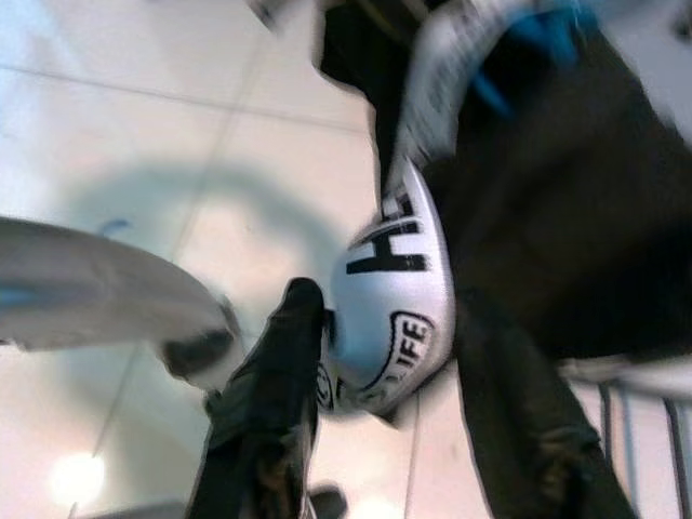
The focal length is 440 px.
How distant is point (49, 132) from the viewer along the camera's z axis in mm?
909

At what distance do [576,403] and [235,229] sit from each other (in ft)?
2.693

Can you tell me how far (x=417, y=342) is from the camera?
86mm

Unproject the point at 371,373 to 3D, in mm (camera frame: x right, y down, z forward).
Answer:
(6, 26, 94)

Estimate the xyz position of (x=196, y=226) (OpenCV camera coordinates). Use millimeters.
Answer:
(-289, -52, 851)

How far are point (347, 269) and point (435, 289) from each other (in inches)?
0.84

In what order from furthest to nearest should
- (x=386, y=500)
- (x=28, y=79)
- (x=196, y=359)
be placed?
(x=28, y=79) > (x=386, y=500) > (x=196, y=359)

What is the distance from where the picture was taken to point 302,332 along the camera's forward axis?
86mm

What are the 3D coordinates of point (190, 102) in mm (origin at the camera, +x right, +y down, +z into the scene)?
(-334, -328, 950)

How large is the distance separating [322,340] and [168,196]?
2.807 ft

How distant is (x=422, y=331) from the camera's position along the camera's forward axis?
3.35 inches

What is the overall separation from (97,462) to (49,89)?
0.774 metres

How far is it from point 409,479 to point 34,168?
3.013 feet

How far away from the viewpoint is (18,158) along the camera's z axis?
34.69 inches

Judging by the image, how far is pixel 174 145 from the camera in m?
0.907

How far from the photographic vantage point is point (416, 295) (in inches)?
3.35

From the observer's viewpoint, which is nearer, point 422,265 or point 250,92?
point 422,265

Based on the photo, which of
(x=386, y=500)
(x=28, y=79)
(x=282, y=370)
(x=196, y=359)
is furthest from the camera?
(x=28, y=79)

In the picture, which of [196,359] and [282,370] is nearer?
[282,370]

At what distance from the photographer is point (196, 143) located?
2.986 feet

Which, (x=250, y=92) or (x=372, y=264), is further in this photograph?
(x=250, y=92)

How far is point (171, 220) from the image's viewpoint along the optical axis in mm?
856
